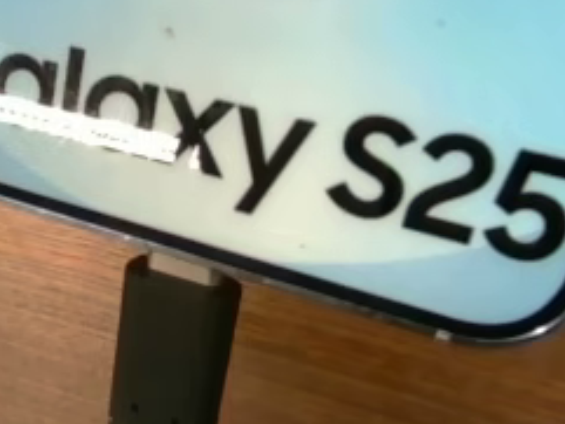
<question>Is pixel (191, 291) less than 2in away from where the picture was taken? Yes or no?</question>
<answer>No</answer>
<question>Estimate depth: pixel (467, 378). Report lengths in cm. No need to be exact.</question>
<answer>It's roughly 30cm from the lens.</answer>
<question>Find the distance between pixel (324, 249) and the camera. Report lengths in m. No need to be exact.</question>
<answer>Around 0.07m.</answer>
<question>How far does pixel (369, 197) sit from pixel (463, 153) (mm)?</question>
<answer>8mm</answer>
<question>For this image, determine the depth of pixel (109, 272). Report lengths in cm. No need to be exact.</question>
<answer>That's 34cm.</answer>
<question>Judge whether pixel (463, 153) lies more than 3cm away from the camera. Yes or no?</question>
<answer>Yes</answer>
